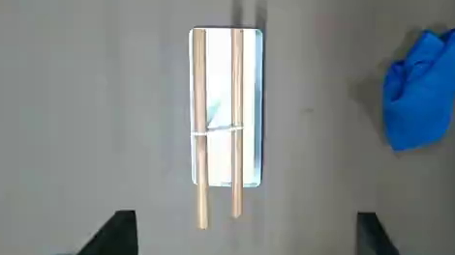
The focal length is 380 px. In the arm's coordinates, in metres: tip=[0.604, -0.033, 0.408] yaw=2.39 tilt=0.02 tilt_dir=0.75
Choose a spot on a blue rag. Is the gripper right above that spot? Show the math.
Blue rag: pixel (420, 85)
Going straight down, the gripper lands at: (268, 88)
Error right in the picture ≈ 0.212 m
Error up in the picture ≈ 0.008 m
Picture right, in the arm's axes = (cos(yaw), sin(yaw)) = (cos(2.39), sin(2.39)) = (-0.731, 0.683)
Picture up, in the arm's axes = (-sin(yaw), cos(yaw)) = (-0.683, -0.731)
Move = error right * picture right + error up * picture up = 0.212 * (-0.731, 0.683) + 0.008 * (-0.683, -0.731) = (-0.160, 0.139) m
Target = tip + move = (0.604, -0.033) + (-0.160, 0.139) = (0.444, 0.106) m
Length of the move = sqrt((-0.160)^2 + 0.139^2) = 0.212 m
Lined up (within 0.02 m)? 0.212 >= 0.02, so no
